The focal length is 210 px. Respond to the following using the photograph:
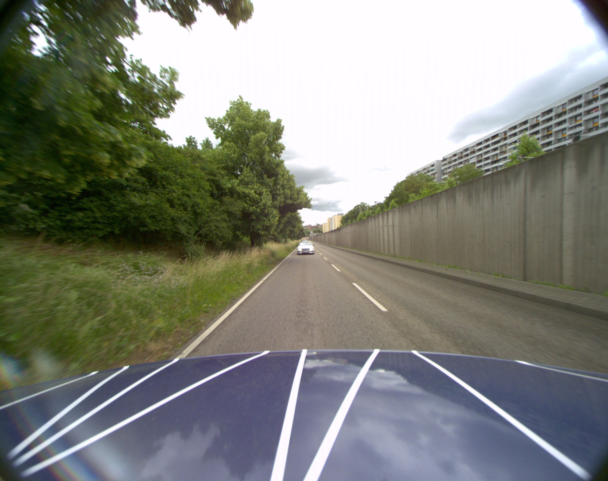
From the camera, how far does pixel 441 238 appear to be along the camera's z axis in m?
9.55

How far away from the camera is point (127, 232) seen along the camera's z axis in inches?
283

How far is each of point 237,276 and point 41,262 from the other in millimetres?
5107

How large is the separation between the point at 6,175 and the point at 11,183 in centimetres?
8

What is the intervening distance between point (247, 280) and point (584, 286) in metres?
9.57

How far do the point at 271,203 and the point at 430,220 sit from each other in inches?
372

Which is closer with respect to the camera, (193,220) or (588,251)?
(588,251)

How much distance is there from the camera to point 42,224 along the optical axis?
5516 millimetres

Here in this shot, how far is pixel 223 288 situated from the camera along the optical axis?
22.8 ft

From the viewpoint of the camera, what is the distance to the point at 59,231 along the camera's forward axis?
5787 mm

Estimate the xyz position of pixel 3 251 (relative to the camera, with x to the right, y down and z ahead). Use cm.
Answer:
(-666, 18, 472)

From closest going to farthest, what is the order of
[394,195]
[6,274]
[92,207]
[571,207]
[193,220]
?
[6,274]
[571,207]
[92,207]
[193,220]
[394,195]

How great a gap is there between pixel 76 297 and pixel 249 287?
14.7 feet

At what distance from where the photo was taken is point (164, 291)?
202 inches

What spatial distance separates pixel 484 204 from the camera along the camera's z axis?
7.12m

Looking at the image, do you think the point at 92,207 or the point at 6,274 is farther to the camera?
the point at 92,207

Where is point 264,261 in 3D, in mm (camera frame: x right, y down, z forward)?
(-2464, 1122, 13039)

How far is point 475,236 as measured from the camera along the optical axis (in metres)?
7.57

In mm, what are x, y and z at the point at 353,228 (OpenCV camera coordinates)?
(6074, -1753, 26905)

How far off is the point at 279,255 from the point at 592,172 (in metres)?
19.2

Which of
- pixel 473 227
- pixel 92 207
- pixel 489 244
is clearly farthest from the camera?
pixel 473 227

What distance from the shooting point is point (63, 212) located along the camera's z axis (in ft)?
20.1

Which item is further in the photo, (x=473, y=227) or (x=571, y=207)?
(x=473, y=227)
